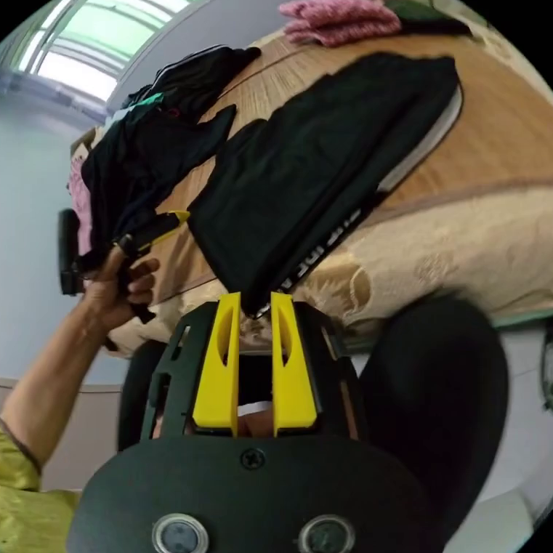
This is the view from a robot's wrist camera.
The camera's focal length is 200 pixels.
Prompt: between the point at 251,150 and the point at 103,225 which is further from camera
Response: point at 103,225

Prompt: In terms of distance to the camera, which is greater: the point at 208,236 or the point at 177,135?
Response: point at 177,135

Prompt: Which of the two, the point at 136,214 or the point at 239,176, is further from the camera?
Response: point at 136,214

